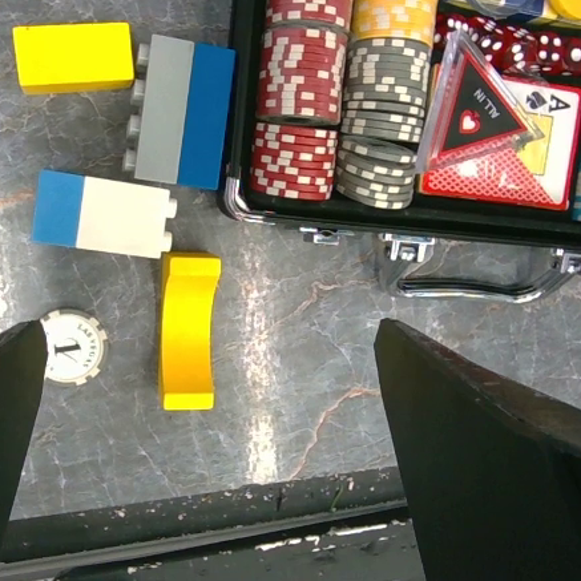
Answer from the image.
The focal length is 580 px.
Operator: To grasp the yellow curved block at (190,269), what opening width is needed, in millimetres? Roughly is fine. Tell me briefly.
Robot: The yellow curved block at (190,269) measures 25 millimeters across.
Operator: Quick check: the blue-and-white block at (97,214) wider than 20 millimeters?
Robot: yes
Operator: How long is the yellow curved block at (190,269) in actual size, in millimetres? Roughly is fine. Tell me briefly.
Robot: The longest measurement of the yellow curved block at (190,269) is around 78 millimeters.
